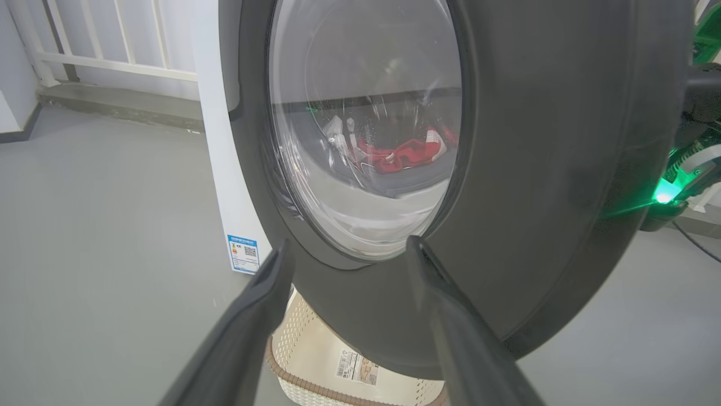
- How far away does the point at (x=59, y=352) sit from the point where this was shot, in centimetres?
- 48.5 cm.
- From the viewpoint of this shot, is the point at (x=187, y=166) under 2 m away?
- Yep.
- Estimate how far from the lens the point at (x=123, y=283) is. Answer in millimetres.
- 627 mm.
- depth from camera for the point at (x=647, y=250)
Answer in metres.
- 1.073 m.
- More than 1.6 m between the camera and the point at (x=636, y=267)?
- Nope.
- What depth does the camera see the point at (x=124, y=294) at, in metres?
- 0.607 m.
